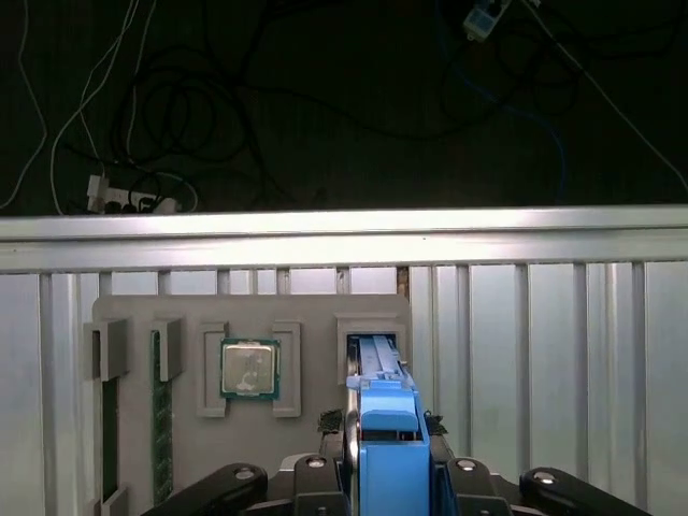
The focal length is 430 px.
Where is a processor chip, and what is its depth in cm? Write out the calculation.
Location: (249, 362)
Opposite edges: (221, 367), (279, 370)
Apparent size = sqrt((279 - 221)^2 + (370 - 367)^2) = 58 px
Physical size ≈ 3.6 cm
Distance = focal length * physical size / apparent size = 430 * 3.6 / 58 = 26.7 cm
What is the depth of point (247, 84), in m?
1.081
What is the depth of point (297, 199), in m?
1.085
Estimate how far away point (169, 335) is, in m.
0.253
